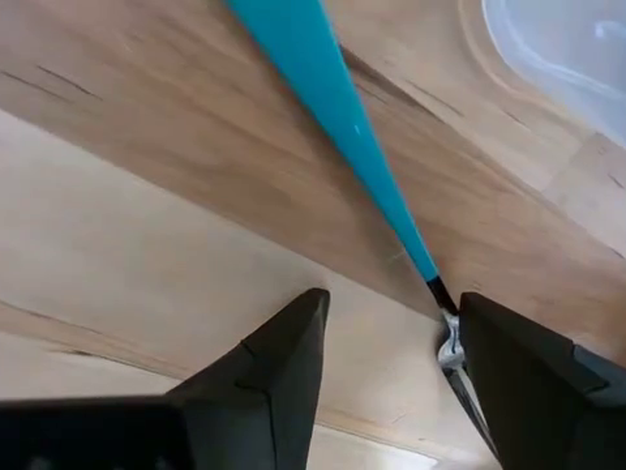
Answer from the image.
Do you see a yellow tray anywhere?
nope

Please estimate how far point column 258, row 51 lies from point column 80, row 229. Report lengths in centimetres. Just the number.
5.7

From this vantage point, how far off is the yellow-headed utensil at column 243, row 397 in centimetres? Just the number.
can't see any yellow-headed utensil

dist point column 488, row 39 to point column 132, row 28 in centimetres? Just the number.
6.7

